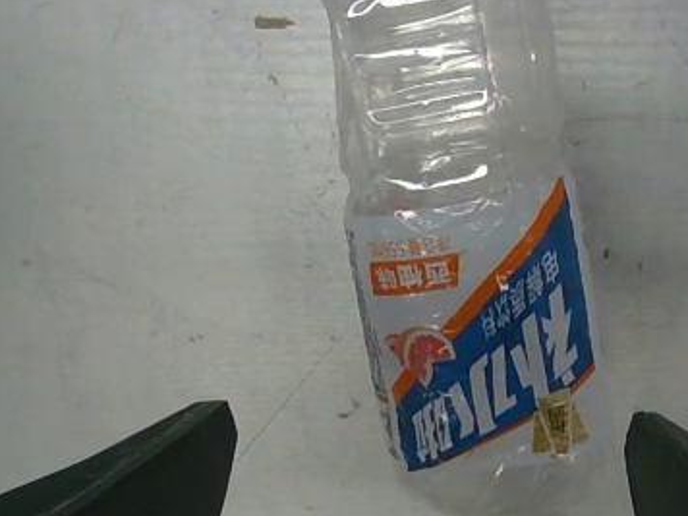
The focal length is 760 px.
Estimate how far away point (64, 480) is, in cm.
10.1
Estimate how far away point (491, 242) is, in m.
0.182
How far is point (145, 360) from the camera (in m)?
0.275
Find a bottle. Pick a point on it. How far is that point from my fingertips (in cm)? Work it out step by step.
Where the fingertips would meet: at (426, 428), depth ≈ 14.9 cm
Bottle: at (462, 217), depth ≈ 18.1 cm
Ahead = object depth − fingertip depth = 18.1 − 14.9 = 3.2 cm
Right of the fingertips ≈ 0.8 cm
Down from the fingertips ≈ -4.7 cm
Straight-line distance = √(ahead² + right² + down²) = √(3.2² + 0.8² + (-4.7)²) = 5.7 cm
